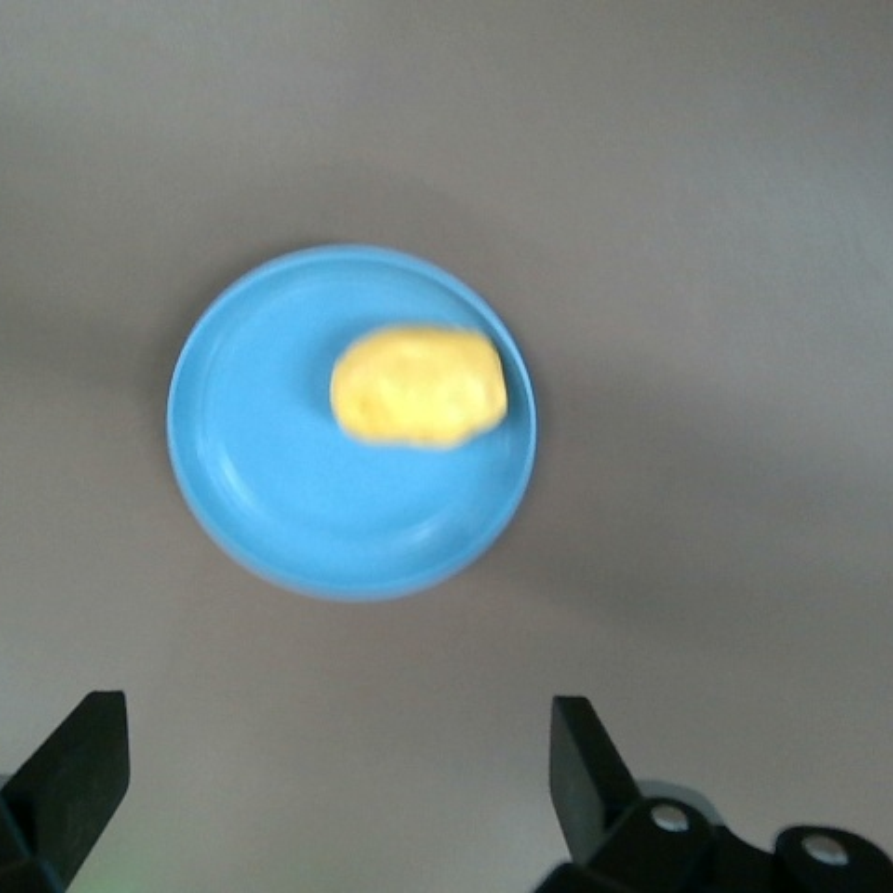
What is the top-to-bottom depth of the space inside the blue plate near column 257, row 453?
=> 0.016 metres
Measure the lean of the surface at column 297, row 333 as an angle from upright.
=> 87 degrees
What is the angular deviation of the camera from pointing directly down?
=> 20 degrees
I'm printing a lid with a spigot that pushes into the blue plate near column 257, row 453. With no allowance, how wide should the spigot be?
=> 0.191 metres
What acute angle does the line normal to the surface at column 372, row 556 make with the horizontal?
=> 70 degrees
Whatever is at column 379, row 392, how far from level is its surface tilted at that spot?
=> 12 degrees
